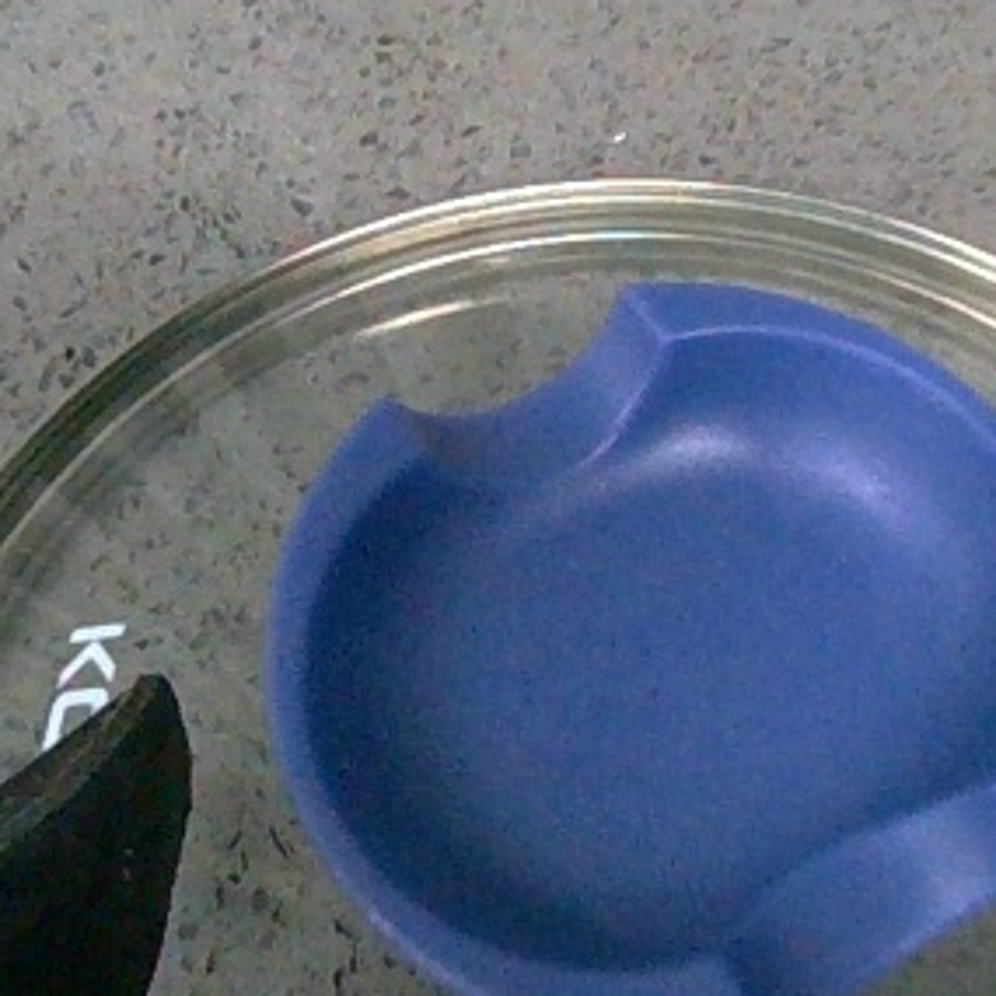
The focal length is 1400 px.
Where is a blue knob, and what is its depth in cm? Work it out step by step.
Pixel: (693, 704)
Edges: (514, 404), (883, 973)
Size in pixels = √((883 − 514)² + (973 − 404)²) = 678 px
Actual size ≈ 4.9 cm
Distance from the camera = focal length × actual size ÷ size in pixels = 1400 × 4.9 ÷ 678 = 10.1 cm
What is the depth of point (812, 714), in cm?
10.0
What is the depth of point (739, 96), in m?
0.205
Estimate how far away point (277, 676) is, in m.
0.096
